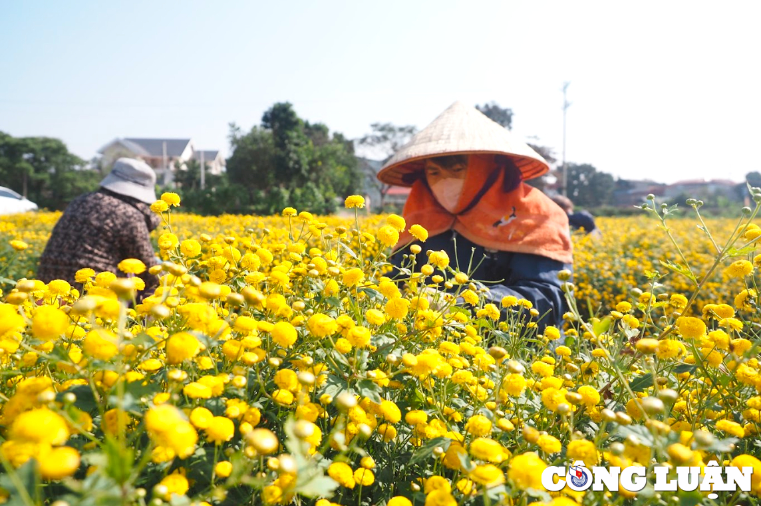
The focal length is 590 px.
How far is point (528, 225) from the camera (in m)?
1.48
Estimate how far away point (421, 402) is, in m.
0.76
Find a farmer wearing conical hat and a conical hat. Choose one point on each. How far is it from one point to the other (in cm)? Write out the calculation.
Farmer wearing conical hat: at (484, 207), depth ≈ 151.8 cm
Conical hat: at (461, 141), depth ≈ 149.2 cm
Offset across the image ≈ 17.5 cm
Depth offset = 151.8 - 149.2 = 2.6 cm
Total distance = sqrt(offset across the image^2 + depth offset^2) = sqrt(17.5^2 + 2.6^2) = 17.7 cm
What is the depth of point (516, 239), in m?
1.47
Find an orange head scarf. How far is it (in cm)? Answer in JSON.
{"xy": [494, 212], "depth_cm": 150.8}
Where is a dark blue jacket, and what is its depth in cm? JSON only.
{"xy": [503, 272], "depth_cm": 151.4}
